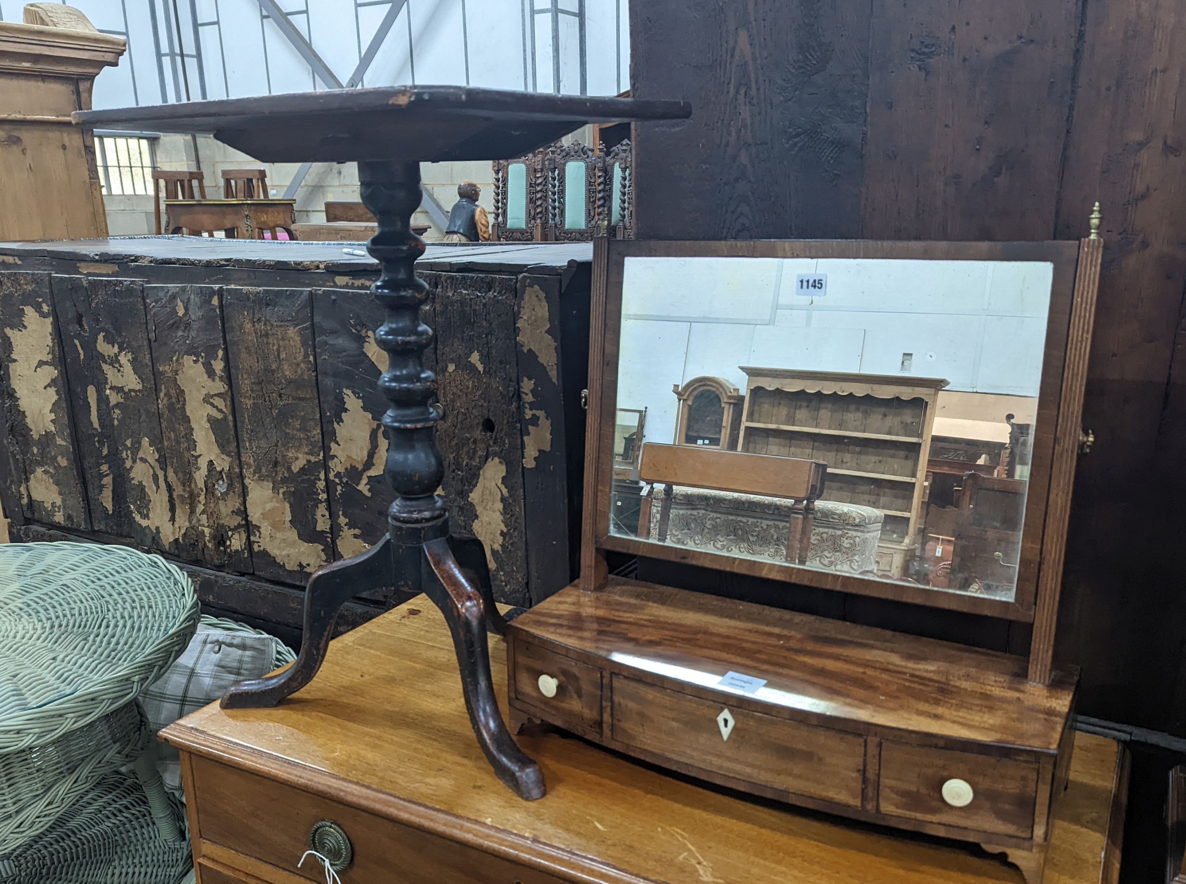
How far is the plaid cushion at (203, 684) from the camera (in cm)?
174.7
